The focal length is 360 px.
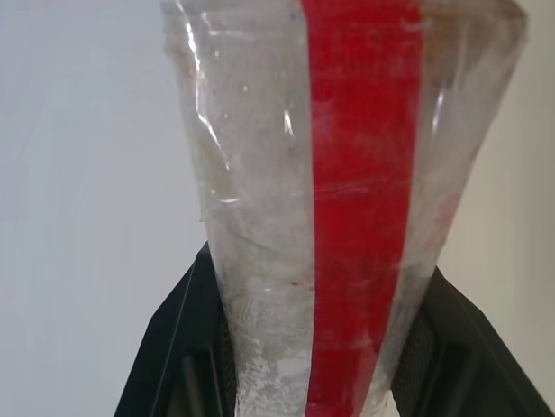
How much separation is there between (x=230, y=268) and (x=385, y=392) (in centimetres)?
4.4

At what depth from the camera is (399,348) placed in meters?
0.069

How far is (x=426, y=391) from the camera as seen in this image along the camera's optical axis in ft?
0.213

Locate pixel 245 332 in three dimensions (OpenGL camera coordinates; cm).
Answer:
(-0.6, -2.4, -6.9)

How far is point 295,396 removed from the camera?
0.073 m

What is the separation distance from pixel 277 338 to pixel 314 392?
0.015 m

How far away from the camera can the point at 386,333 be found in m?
0.066

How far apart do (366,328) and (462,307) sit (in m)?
0.019

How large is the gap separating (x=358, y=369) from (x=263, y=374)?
2.0 centimetres

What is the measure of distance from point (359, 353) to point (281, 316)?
0.017 m

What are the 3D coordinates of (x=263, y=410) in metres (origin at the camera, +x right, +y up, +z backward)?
(-0.003, -0.046, -0.081)

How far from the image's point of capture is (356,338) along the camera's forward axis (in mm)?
65

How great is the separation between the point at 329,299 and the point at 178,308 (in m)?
0.029

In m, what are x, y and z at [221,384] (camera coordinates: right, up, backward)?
(-0.011, -0.035, -0.069)

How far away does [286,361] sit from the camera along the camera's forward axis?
0.228 ft

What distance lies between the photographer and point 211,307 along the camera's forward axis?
0.219 ft

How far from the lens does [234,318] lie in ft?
0.224

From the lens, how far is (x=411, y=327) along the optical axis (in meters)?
0.067
